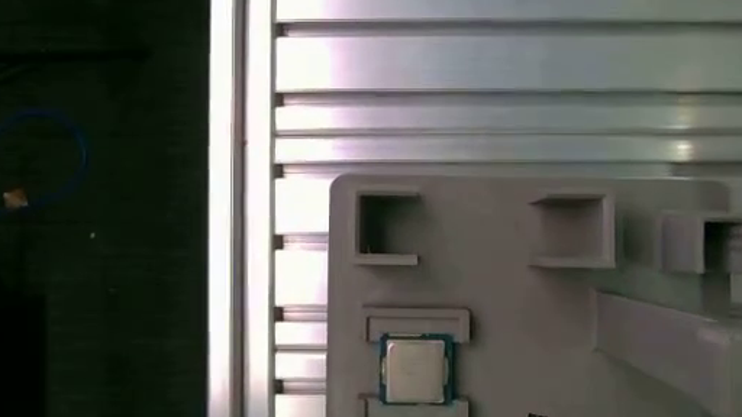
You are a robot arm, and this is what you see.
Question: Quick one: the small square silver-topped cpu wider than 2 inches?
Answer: No

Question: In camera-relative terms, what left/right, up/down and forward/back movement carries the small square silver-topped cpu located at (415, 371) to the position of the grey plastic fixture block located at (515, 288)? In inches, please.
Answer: Right by 2.2 inches, then up by 1.6 inches, then forward by 0.5 inches

